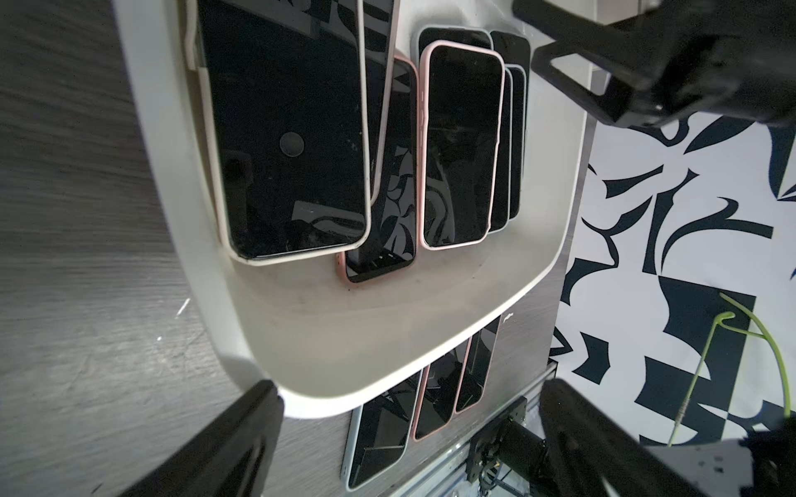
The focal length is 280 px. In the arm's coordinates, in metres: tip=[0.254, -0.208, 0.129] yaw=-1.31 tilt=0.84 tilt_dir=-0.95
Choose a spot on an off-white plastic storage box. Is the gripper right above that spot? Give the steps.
Off-white plastic storage box: at (346, 368)
Where the gripper would land: (273, 299)
Gap right in the picture ≈ 0.009 m
Gap up in the picture ≈ -0.018 m
Picture right, in the arm's axes = (cos(yaw), sin(yaw)) = (cos(-1.31), sin(-1.31)) = (0.258, -0.966)
Picture up, in the arm's axes = (-sin(yaw), cos(yaw)) = (0.966, 0.258)
Move = gap right × picture right + gap up × picture up = 0.009 × (0.258, -0.966) + (-0.018) × (0.966, 0.258) = (-0.015, -0.013) m
Target = tip + move = (0.254, -0.208) + (-0.015, -0.013) = (0.239, -0.221) m
Distance to move = √((-0.015)² + (-0.013)²) = 0.01985 m
Lined up (within 0.02 m)? 0.01985 < 0.02, so yes
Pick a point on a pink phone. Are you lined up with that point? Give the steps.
Pink phone: at (462, 71)
Where the gripper would land: (273, 299)
Gap right in the picture ≈ 0.148 m
Gap up in the picture ≈ 0.147 m
Picture right, in the arm's axes = (cos(yaw), sin(yaw)) = (cos(-1.31), sin(-1.31)) = (0.258, -0.966)
Picture up, in the arm's axes = (-sin(yaw), cos(yaw)) = (0.966, 0.258)
Move = gap right × picture right + gap up × picture up = 0.148 × (0.258, -0.966) + 0.147 × (0.966, 0.258) = (0.180, -0.105) m
Target = tip + move = (0.254, -0.208) + (0.180, -0.105) = (0.434, -0.313) m
Distance to move = √(0.180² + (-0.105)²) = 0.208 m
Lined up (within 0.02 m)? 0.208 ≥ 0.02, so no
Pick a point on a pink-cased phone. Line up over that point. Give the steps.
Pink-cased phone: at (440, 42)
Where the gripper would land: (273, 299)
Gap right in the picture ≈ 0.124 m
Gap up in the picture ≈ 0.162 m
Picture right, in the arm's axes = (cos(yaw), sin(yaw)) = (cos(-1.31), sin(-1.31)) = (0.258, -0.966)
Picture up, in the arm's axes = (-sin(yaw), cos(yaw)) = (0.966, 0.258)
Move = gap right × picture right + gap up × picture up = 0.124 × (0.258, -0.966) + 0.162 × (0.966, 0.258) = (0.188, -0.078) m
Target = tip + move = (0.254, -0.208) + (0.188, -0.078) = (0.442, -0.286) m
Distance to move = √(0.188² + (-0.078)²) = 0.204 m
Lined up before the move (within 0.02 m)? 0.204 ≥ 0.02, so no
